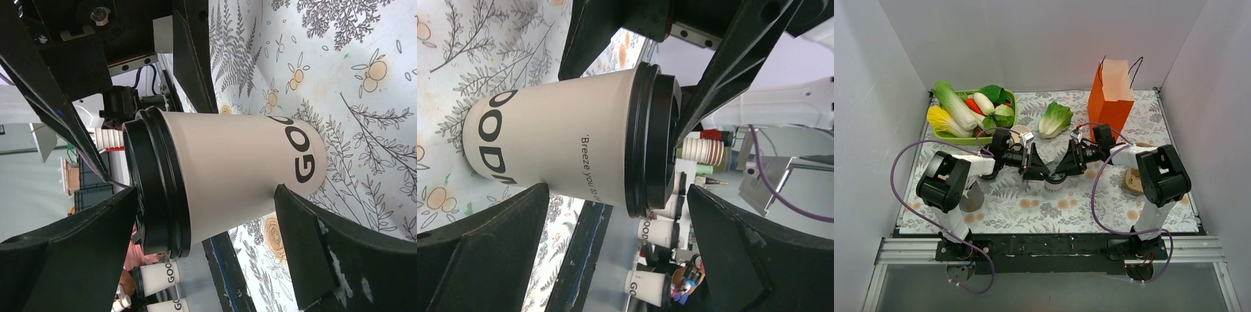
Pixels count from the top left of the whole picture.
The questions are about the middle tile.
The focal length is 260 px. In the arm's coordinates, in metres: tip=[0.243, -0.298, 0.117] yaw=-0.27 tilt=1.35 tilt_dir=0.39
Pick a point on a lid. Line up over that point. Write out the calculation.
Lid: at (651, 129)
Where the gripper would land: (481, 174)
Error right in the picture ≈ -0.022 m, ignoring height (the point only appears right of the landing spot because of the viewpoint)
Error up in the picture ≈ 0.038 m
Picture right, in the arm's axes = (cos(yaw), sin(yaw)) = (cos(-0.27), sin(-0.27)) = (0.964, -0.267)
Picture up, in the arm's axes = (-sin(yaw), cos(yaw)) = (0.267, 0.964)
Move = error right * picture right + error up * picture up = -0.022 * (0.964, -0.267) + 0.038 * (0.267, 0.964) = (-0.011, 0.043) m
Goal = tip + move = (0.243, -0.298) + (-0.011, 0.043) = (0.232, -0.255) m
Distance to move = sqrt((-0.011)^2 + 0.043^2) = 0.044 m
Lined up before the move (within 0.02 m)? 0.044 >= 0.02, so no
